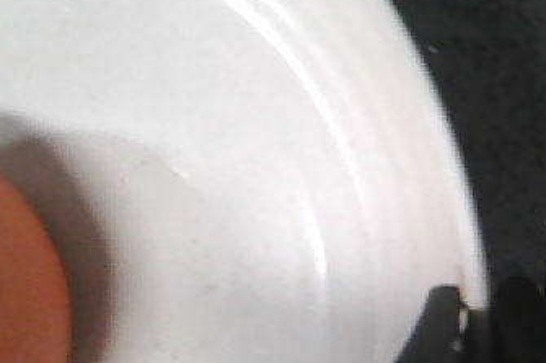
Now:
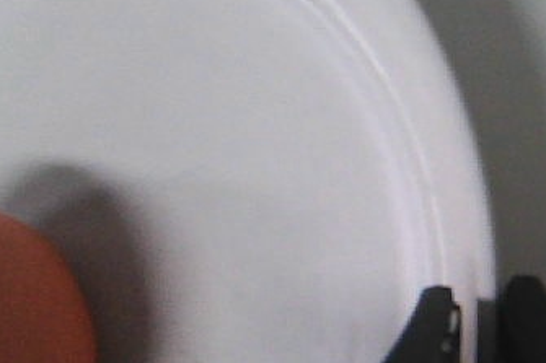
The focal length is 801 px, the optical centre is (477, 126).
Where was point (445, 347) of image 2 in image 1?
on the gripper
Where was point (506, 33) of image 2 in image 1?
out of view
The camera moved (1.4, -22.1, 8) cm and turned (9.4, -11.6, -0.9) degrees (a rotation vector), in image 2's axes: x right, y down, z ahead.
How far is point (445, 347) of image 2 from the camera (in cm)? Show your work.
In image 1: it moves with the camera, so can't triangulate
Depth ~ 10.0 cm
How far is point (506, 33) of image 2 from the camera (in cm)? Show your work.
In image 1: out of view, so can't triangulate
Depth ~ 16.0 cm
